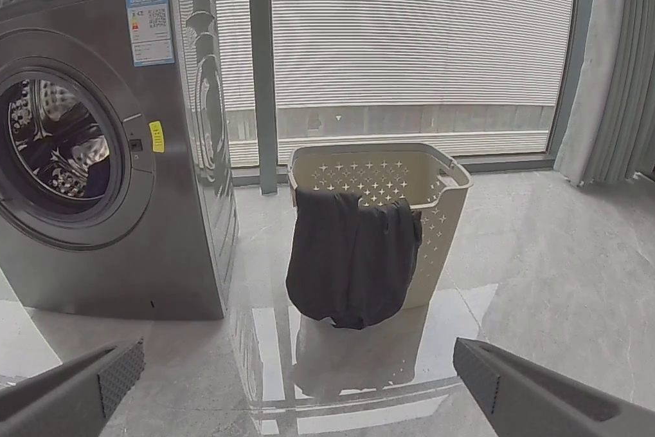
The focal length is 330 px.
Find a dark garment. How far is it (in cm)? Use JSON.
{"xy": [351, 255], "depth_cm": 61.1}
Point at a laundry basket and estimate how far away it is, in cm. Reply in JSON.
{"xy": [432, 174], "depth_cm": 80.6}
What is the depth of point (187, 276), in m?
0.68
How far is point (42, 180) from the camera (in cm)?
66.0
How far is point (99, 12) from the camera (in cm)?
43.9
